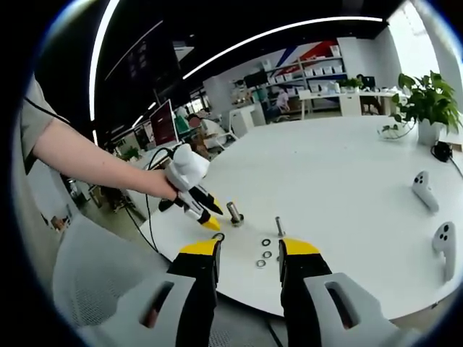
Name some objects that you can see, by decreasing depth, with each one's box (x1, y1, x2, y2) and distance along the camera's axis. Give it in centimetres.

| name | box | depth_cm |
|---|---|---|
| black computer monitor | [244, 70, 268, 87] | 373.7 |
| green potted plant | [122, 147, 141, 161] | 256.5 |
| green potted plant | [337, 78, 363, 93] | 234.4 |
| white cabinet | [339, 93, 362, 116] | 217.2 |
| white desk | [299, 90, 396, 119] | 217.1 |
| black computer monitor | [150, 99, 179, 146] | 77.4 |
| metal bolt | [226, 202, 244, 227] | 37.1 |
| metal bolt | [276, 216, 286, 238] | 30.1 |

